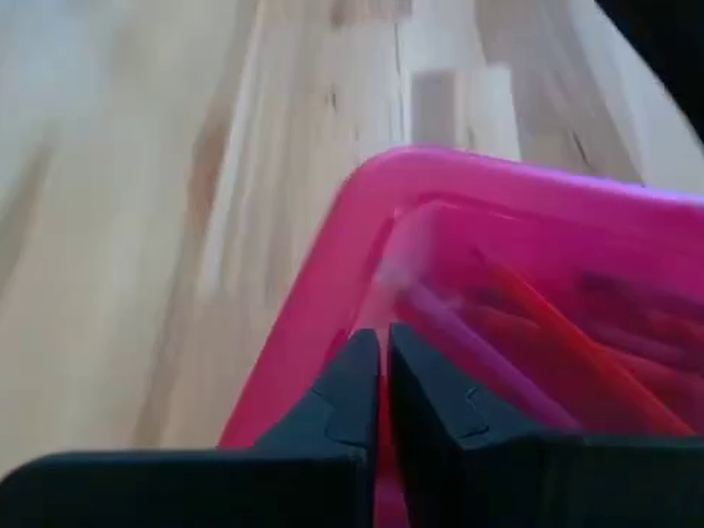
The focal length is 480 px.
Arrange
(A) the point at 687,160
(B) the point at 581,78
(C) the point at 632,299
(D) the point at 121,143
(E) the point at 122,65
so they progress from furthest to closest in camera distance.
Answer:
(E) the point at 122,65
(D) the point at 121,143
(B) the point at 581,78
(A) the point at 687,160
(C) the point at 632,299

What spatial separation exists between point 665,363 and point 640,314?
14 millimetres

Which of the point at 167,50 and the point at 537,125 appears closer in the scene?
the point at 537,125

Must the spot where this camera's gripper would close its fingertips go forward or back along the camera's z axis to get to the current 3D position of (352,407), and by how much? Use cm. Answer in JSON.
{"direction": "back", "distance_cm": 4.1}

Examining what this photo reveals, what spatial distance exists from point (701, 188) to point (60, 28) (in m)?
0.317

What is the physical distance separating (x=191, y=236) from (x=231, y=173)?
0.032 m

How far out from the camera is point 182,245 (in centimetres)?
18.6

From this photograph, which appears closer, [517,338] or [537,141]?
[517,338]

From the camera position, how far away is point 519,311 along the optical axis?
13.7 cm

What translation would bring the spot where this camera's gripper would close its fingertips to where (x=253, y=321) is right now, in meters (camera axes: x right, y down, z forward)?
(-0.041, 0.001, 0.059)

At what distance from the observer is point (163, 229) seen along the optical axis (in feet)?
0.628

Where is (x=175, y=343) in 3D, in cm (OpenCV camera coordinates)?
(-6.4, 2.9, 16.9)

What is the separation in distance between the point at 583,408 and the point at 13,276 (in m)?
0.217

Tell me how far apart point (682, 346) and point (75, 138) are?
254 mm

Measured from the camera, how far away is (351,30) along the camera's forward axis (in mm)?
221

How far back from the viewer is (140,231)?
0.633 feet

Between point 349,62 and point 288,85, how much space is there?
0.029m

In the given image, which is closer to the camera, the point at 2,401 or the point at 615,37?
the point at 2,401

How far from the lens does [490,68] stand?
198mm

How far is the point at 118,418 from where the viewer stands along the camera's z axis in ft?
0.528

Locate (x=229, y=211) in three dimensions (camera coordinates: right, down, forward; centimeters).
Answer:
(-4.9, -2.1, 18.9)

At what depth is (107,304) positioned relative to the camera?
18.1 centimetres

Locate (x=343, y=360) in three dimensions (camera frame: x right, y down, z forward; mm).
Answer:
(-2, 17, 86)

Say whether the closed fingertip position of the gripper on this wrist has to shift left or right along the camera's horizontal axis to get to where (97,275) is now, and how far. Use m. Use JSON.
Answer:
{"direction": "left", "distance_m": 0.109}

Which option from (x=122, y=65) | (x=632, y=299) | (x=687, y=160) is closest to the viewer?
(x=632, y=299)

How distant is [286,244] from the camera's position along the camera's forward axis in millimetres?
179

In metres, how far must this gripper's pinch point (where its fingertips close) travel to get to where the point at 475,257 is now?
0.048
